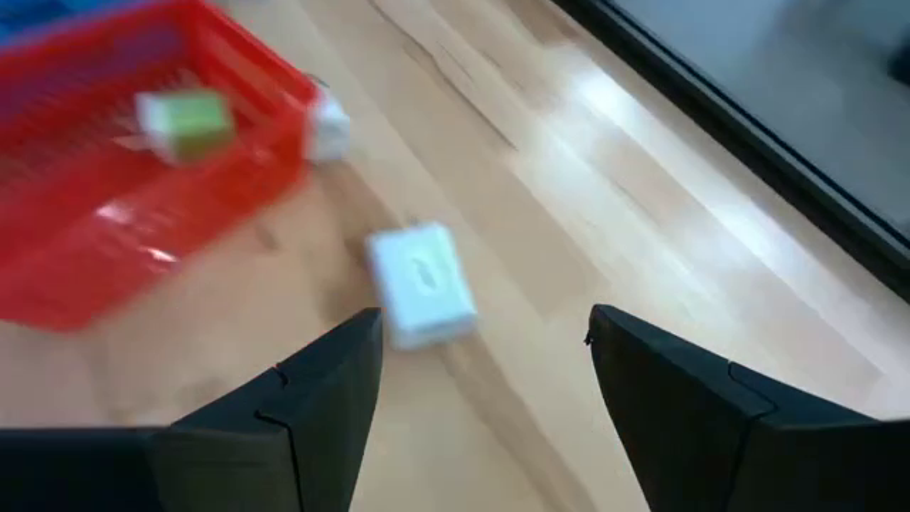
After a 3 cm push forward along its pointing axis, is the end effector still shy of the red tray at (108, 214)? yes
How far are the pincers' tips from the white plug block at (424, 293)? Reply in plain English. The gap is 9.6 cm.
If you want to line up with the red tray at (108, 214), is it a left or a right move? Reply in plain English. That's left.
